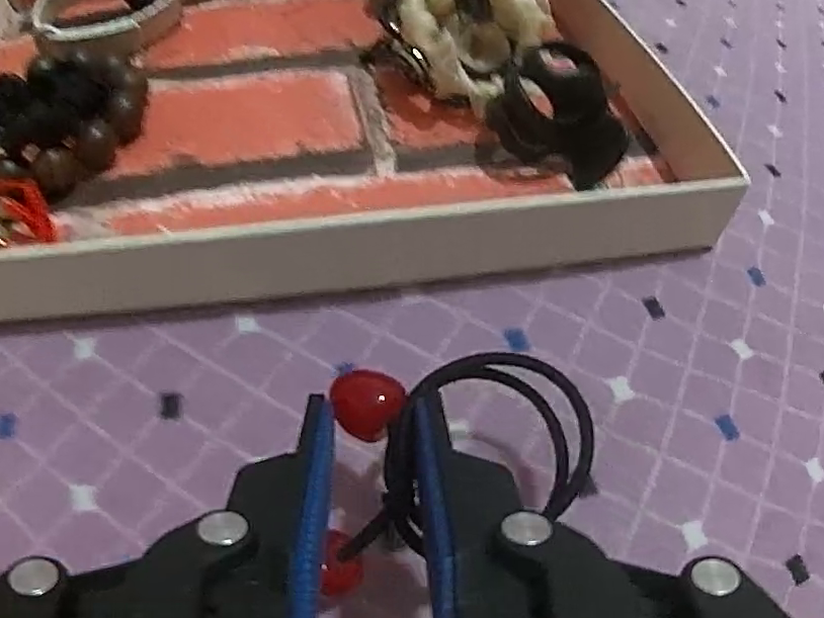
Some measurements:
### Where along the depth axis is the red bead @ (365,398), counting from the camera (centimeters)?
Approximately 12.5 cm

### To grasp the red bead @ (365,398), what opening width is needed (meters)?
Approximately 0.014 m

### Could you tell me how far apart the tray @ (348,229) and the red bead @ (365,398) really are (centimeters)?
Approximately 6.4 cm

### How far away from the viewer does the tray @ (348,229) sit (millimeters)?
Approximately 177 mm

